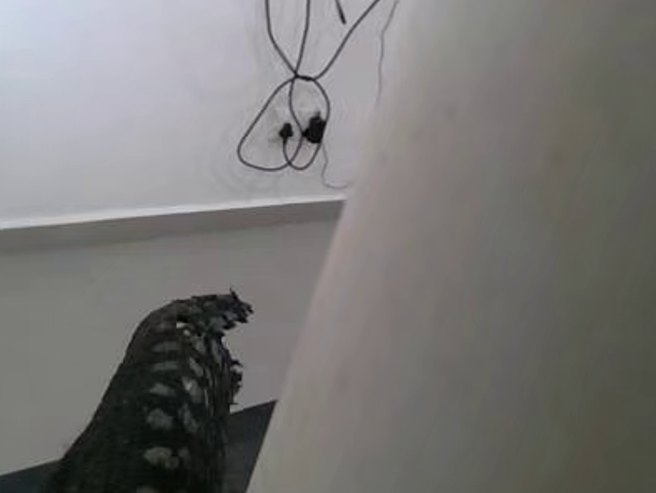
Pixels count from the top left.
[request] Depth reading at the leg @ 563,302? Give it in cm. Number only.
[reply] 4.7
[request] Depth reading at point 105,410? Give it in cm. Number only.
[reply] 7.1
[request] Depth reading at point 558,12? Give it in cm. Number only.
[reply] 4.5
